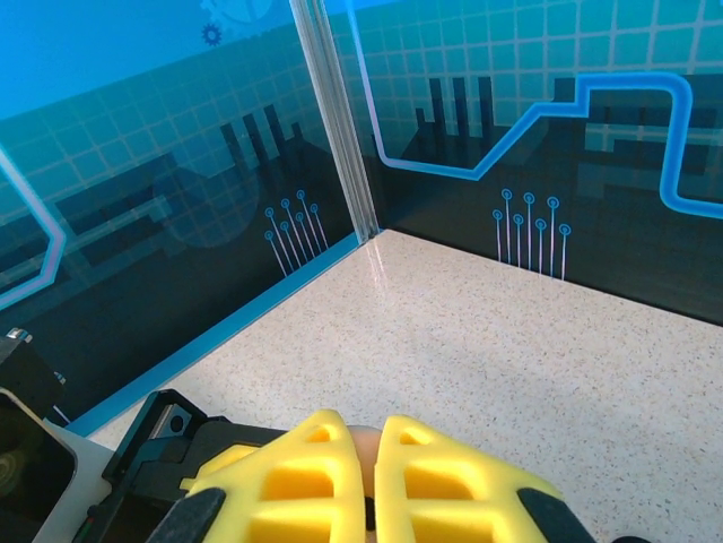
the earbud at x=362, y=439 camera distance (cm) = 8
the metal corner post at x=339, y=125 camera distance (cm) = 84
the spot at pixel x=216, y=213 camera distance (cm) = 75
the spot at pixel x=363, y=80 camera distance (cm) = 77
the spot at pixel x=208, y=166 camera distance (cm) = 72
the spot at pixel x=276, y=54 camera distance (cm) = 74
